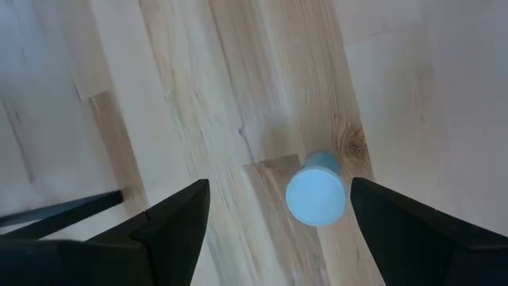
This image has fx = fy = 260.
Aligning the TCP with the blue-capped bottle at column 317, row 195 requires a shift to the right.
